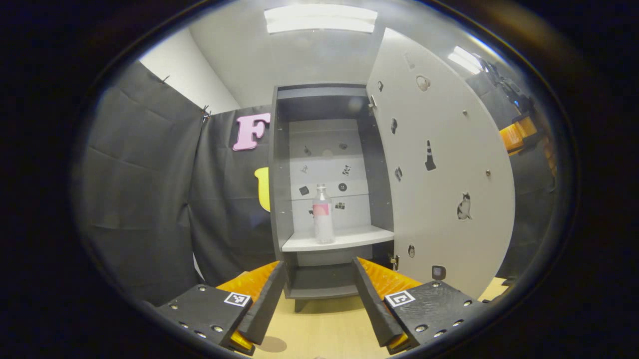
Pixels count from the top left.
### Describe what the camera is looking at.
A two-jawed gripper with black and orange parts faces an open dark grey cabinet with a bottle on its white shelf. The cabinet door is swung open to the right and has small black and grey pictures on it. Black fabric hangs on the left, with a pink letter F and part of a yellow shape on it.

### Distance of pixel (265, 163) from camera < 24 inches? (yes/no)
No.

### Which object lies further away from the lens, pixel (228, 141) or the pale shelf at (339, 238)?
Pixel (228, 141).

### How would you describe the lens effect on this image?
It has a strong wide-angle fisheye look, with curved lines and dark corners around the round view.

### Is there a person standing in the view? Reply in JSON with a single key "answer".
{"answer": "no"}

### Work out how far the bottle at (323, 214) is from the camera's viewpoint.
18.6 inches.

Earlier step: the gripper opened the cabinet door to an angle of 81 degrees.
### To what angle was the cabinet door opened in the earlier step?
81 degrees

